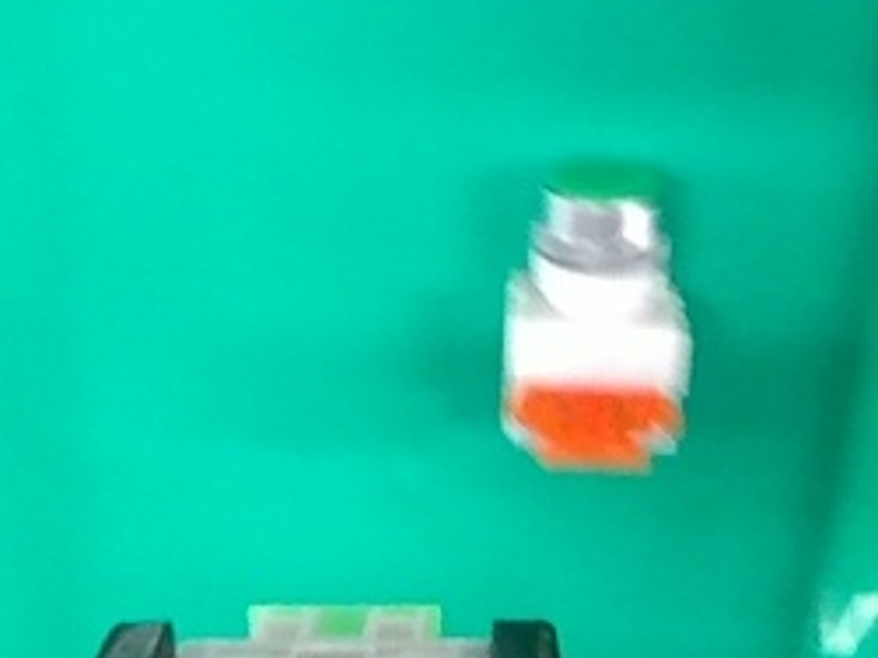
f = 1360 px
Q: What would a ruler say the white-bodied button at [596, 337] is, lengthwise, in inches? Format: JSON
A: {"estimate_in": 2.6}
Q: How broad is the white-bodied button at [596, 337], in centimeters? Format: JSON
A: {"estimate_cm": 3.8}
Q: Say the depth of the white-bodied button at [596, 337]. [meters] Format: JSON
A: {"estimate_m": 0.289}
